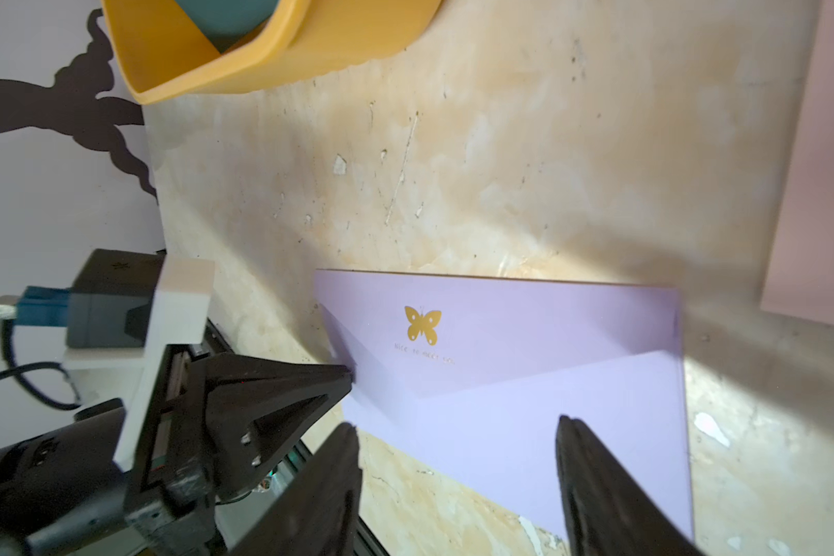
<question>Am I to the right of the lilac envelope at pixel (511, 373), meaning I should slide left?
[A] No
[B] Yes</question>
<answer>A</answer>
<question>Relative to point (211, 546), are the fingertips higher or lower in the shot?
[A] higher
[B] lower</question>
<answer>A</answer>
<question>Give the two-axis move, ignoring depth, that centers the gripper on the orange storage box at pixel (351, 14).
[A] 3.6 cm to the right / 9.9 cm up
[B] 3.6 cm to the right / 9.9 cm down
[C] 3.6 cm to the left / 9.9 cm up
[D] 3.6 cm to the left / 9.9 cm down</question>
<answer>C</answer>
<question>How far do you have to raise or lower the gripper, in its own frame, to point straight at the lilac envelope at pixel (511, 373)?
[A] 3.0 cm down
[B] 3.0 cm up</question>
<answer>A</answer>
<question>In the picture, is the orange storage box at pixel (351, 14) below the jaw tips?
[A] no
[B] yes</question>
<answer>A</answer>
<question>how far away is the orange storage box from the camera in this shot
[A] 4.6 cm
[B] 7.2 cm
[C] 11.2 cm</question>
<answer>C</answer>
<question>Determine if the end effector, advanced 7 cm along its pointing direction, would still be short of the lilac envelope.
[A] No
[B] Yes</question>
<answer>A</answer>
